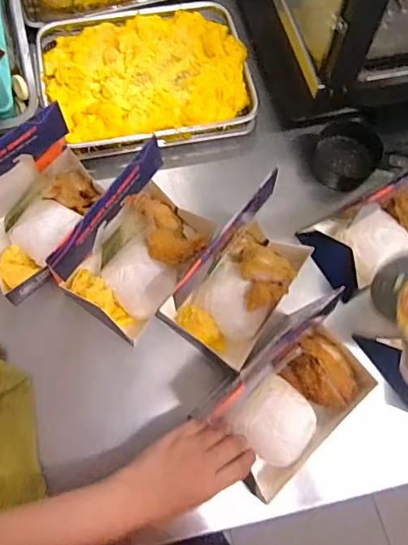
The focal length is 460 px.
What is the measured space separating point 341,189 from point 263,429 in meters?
0.337

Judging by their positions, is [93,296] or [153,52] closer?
[93,296]

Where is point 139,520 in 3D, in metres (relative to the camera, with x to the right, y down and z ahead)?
(-0.061, 0.218, 0.441)

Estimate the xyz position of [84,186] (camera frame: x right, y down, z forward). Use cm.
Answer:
(-15.8, -11.4, 57.3)

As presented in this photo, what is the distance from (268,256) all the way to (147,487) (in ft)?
0.911

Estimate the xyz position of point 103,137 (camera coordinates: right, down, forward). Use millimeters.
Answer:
(-139, -185, 592)

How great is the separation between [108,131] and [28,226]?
0.171 meters

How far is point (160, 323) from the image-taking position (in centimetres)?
56.6

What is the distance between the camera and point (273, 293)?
549 mm

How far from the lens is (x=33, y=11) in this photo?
0.663 metres

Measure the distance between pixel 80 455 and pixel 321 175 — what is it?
480mm

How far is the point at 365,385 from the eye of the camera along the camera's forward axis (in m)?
0.559

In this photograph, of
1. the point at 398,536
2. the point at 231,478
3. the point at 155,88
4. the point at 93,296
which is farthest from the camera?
the point at 398,536

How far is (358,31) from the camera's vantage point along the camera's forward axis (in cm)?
49.4

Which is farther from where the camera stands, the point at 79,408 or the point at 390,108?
the point at 390,108

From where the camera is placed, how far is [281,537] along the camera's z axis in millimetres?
1336

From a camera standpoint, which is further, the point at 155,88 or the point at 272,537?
the point at 272,537

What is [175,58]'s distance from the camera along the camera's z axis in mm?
659

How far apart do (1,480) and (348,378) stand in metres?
0.397

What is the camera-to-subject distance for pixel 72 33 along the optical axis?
0.625 m

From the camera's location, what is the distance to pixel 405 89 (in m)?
0.661

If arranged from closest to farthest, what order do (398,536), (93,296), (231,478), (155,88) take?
(231,478), (93,296), (155,88), (398,536)

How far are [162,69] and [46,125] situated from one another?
0.265 m
